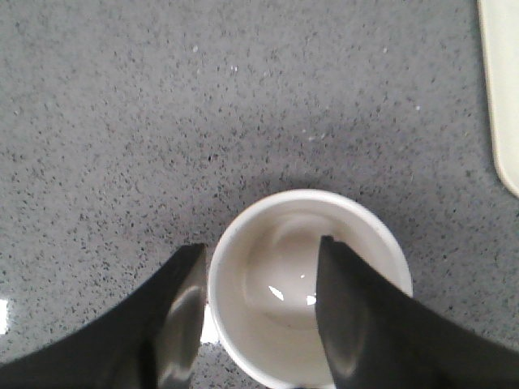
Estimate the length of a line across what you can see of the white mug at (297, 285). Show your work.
Physical size ~ 9.3 cm
Edge pixels: (235, 361), (364, 207)
Size in pixels = sqrt((364 - 235)**2 + (361 - 207)**2) = 201 px
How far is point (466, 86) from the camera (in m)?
0.289
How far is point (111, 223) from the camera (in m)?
0.287
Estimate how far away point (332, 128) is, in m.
0.290
